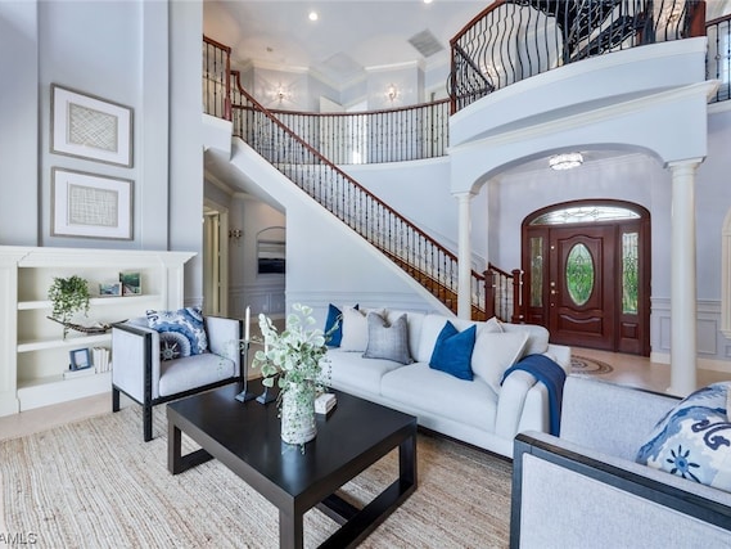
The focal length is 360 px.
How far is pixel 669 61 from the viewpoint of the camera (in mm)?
3017

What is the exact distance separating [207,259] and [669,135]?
699 centimetres

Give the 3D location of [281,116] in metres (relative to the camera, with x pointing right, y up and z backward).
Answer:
(-1.71, 3.23, -7.31)

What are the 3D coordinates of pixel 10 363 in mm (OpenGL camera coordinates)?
(-2908, -727, -2906)

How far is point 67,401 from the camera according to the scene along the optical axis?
126 inches

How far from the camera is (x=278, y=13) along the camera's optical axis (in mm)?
6076

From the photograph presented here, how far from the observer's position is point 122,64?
3728 mm

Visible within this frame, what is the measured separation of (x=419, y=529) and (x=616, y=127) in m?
3.72

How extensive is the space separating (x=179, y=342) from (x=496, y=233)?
17.3ft

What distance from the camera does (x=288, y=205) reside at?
5.48 meters

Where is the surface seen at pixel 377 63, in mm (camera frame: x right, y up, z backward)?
(240, 4464, -7589)

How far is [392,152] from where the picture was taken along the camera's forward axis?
711 centimetres

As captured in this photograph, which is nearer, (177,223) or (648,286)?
(177,223)

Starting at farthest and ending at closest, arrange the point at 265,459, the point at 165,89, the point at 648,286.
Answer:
1. the point at 648,286
2. the point at 165,89
3. the point at 265,459

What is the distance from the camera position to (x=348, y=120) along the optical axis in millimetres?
7556

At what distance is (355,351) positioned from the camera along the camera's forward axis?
3.19m

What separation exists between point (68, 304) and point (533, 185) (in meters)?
6.37

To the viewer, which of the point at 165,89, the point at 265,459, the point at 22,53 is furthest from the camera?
the point at 165,89

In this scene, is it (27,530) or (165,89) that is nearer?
(27,530)

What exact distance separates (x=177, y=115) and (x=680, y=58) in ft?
16.2

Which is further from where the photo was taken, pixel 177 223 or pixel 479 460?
pixel 177 223

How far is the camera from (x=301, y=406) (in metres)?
1.63

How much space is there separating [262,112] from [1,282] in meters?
4.19
